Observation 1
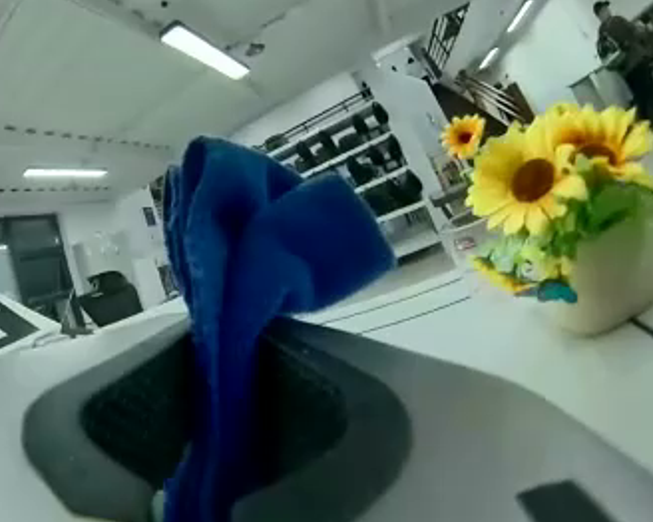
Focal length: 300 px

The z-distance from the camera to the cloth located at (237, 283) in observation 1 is 0.10 meters.
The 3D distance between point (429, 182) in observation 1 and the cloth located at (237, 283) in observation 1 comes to 3.61 meters.
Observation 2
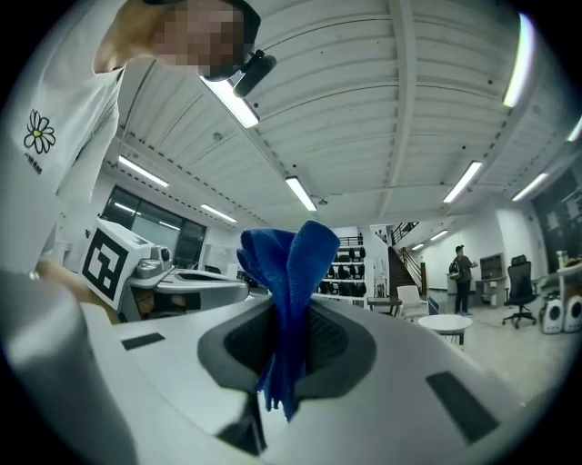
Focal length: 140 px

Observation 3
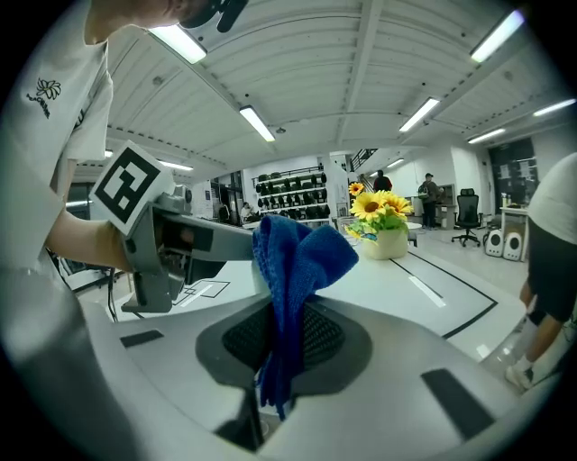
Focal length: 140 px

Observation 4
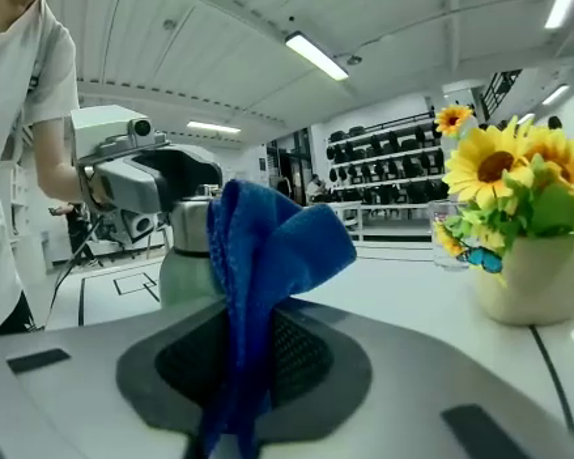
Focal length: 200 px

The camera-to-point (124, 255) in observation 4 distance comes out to 3.37 meters.
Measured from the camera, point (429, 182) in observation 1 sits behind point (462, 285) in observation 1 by 2.94 meters.
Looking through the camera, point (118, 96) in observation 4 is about 1.82 meters away.
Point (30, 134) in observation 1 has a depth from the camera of 1.99 meters.
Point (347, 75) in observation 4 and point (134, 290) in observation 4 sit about 3.07 meters from each other.
